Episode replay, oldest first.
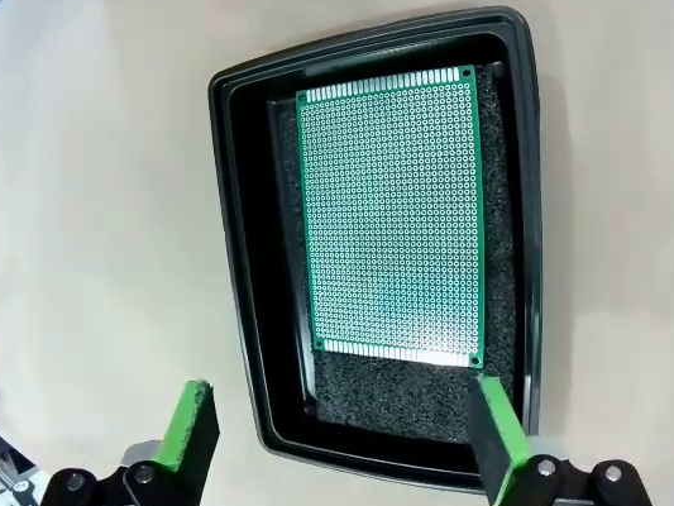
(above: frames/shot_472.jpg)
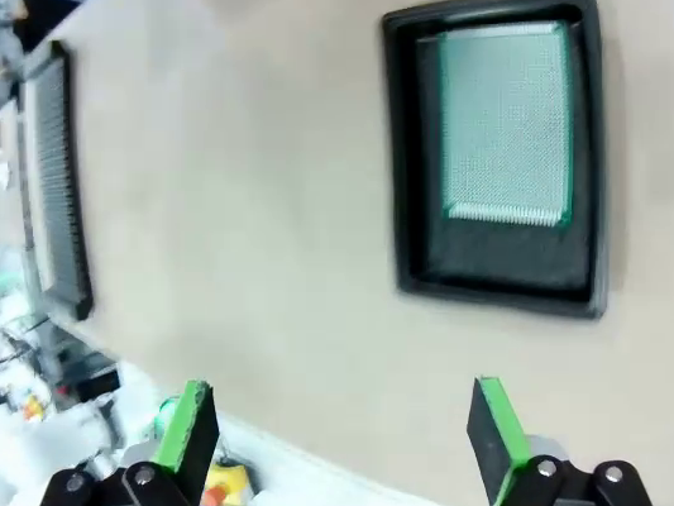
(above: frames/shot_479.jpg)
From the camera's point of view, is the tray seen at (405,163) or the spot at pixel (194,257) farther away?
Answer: The spot at pixel (194,257).
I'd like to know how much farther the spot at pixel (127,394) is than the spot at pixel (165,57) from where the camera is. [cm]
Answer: 43.4 cm.
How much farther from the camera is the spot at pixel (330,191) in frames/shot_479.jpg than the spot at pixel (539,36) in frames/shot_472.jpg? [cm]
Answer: 20.5 cm.
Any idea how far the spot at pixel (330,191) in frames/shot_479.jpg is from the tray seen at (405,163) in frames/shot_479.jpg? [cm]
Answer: 8.6 cm.
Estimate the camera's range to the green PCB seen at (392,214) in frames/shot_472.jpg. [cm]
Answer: 18.4 cm.
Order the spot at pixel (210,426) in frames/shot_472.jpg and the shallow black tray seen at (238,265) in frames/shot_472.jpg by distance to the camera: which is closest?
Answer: The spot at pixel (210,426) in frames/shot_472.jpg.
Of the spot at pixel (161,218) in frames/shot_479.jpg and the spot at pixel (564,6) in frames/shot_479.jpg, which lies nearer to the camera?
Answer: The spot at pixel (564,6) in frames/shot_479.jpg.
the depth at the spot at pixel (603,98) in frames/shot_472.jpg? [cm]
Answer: 14.5 cm.
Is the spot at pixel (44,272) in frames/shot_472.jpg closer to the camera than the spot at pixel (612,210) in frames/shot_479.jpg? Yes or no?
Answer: No.
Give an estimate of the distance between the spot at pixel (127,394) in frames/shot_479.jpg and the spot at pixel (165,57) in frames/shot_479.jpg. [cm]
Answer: 73.7 cm.
